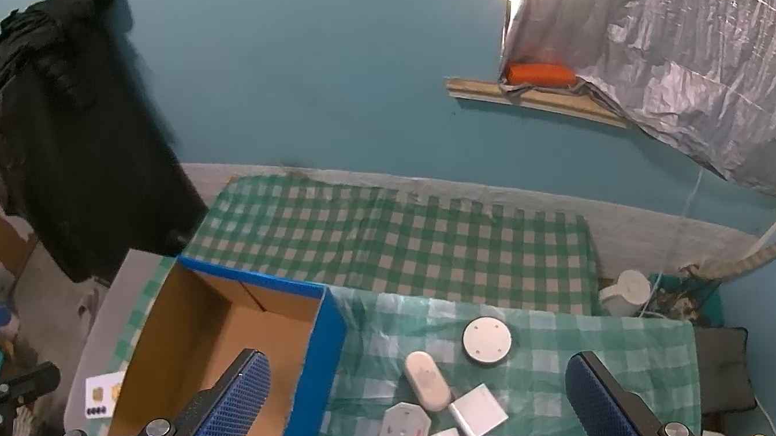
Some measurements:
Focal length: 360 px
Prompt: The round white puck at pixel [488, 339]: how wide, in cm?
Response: approx. 5.8 cm

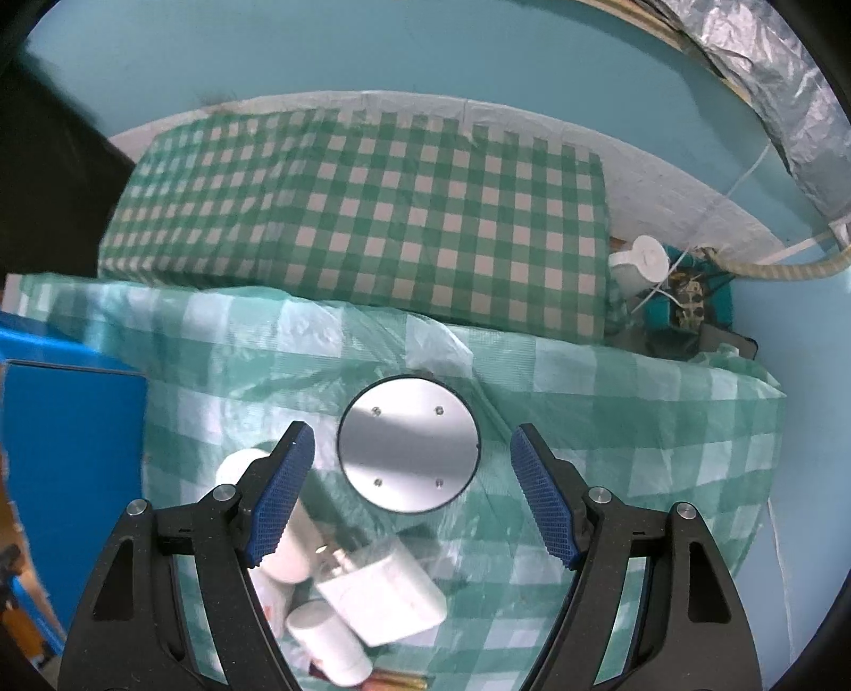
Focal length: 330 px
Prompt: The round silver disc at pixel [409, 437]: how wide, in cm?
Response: approx. 5.8 cm

